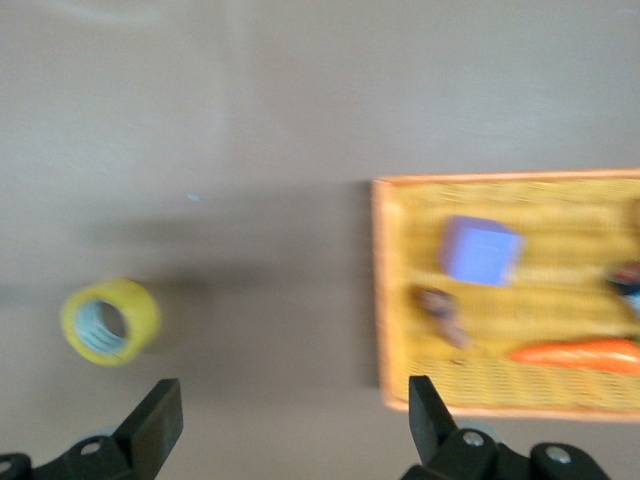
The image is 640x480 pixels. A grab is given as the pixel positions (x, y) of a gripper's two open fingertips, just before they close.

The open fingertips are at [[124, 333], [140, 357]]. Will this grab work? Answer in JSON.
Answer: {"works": true}

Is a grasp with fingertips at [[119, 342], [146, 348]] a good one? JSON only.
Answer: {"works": false, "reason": "finger_hits_object"}

